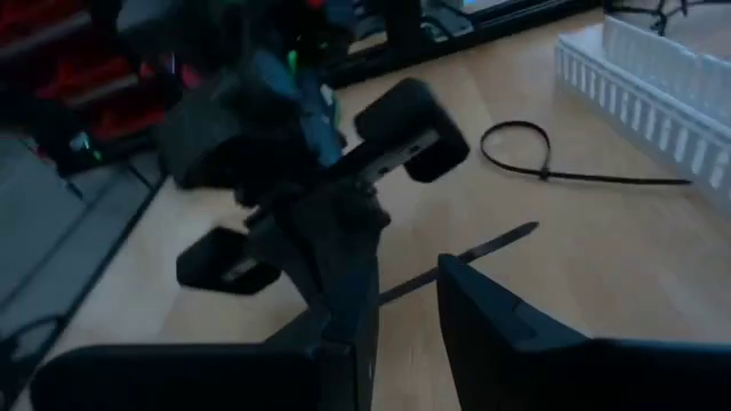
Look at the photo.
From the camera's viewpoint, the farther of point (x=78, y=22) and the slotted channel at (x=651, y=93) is point (x=78, y=22).
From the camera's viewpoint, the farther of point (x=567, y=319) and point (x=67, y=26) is point (x=67, y=26).
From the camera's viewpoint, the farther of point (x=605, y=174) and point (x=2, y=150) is point (x=2, y=150).
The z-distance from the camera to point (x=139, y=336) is 30.4 centimeters.
